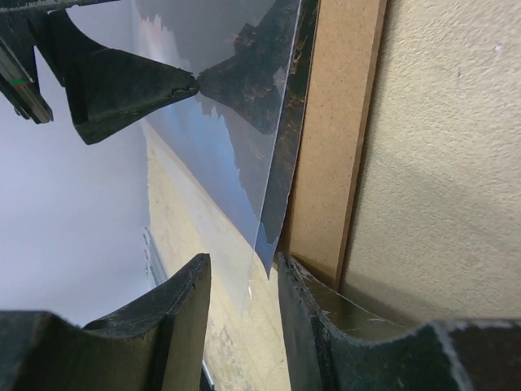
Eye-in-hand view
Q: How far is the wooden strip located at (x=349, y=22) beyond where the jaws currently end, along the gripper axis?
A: In the pointing direction, the distance still to close between the jaws and the wooden strip located at (x=349, y=22) is 2.5 centimeters.
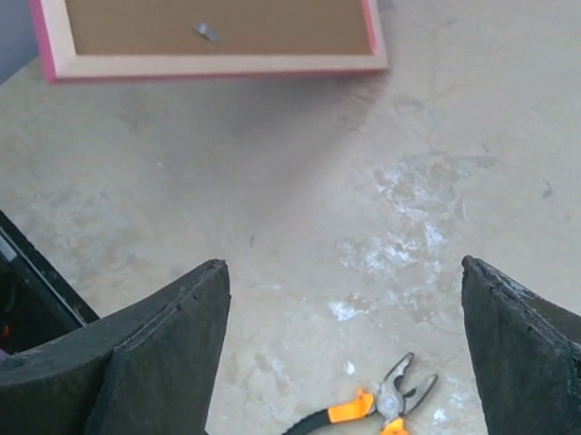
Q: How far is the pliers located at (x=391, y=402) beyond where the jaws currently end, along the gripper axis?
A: In the pointing direction, the distance still to close between the jaws and the pliers located at (x=391, y=402) is 6.5 centimeters.
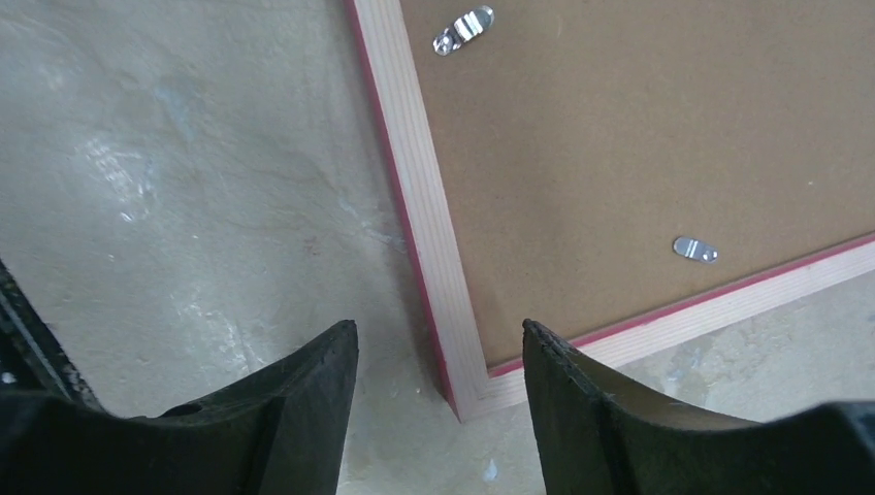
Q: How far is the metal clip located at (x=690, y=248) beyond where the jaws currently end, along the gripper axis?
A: In the pointing direction, the distance still to close between the jaws and the metal clip located at (x=690, y=248) is 5.2 centimeters.
